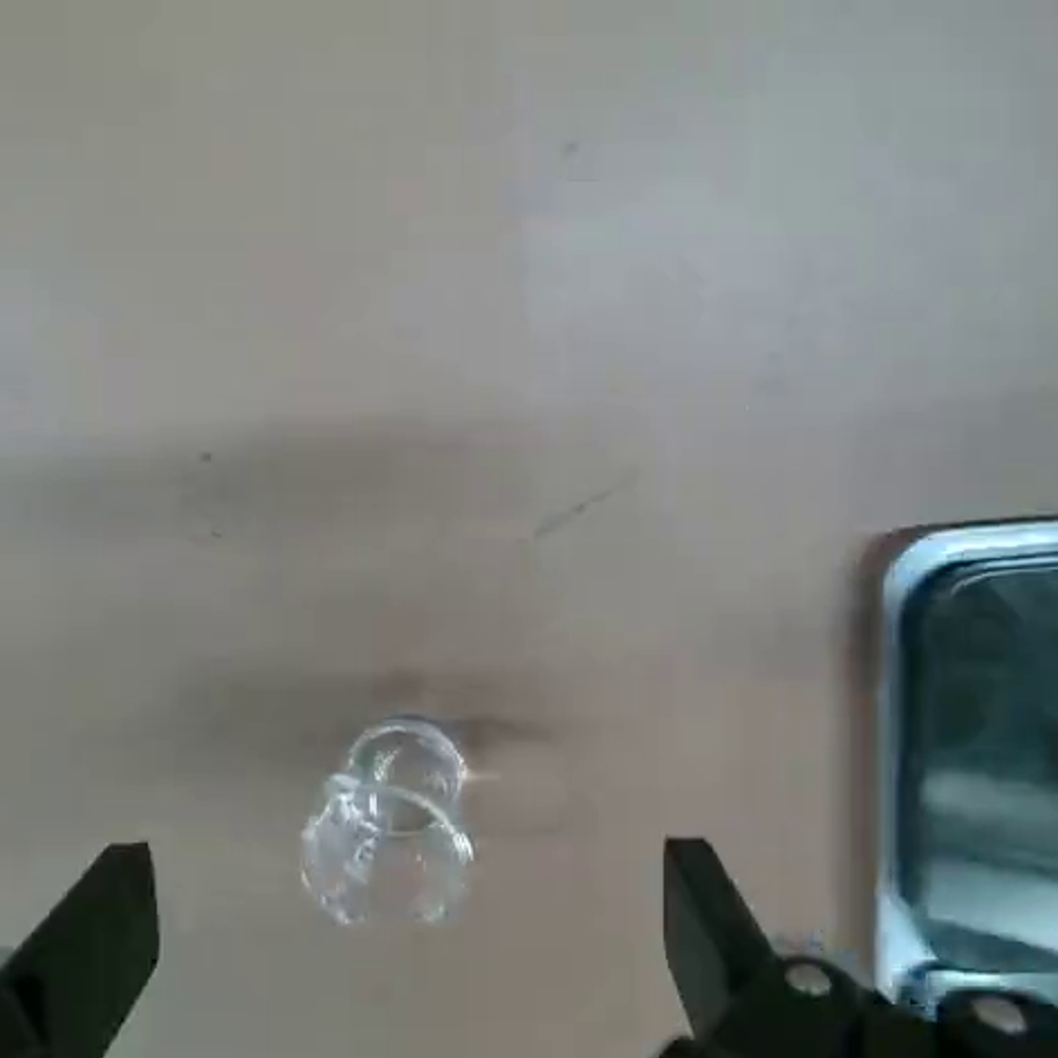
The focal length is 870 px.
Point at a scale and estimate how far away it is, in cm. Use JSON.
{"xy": [1045, 765], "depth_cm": 27.2}
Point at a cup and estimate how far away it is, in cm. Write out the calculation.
Position in the image: (391, 828)
Opposite edges: (308, 820), (462, 820)
Span in the image = 462 - 308 = 154 px
Actual span ≈ 5.7 cm
Distance = focal length · actual span / span in the image = 870 · 5.7 / 154 = 32.2 cm
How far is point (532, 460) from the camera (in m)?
0.288
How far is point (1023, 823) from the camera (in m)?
0.277
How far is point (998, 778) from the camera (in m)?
0.274
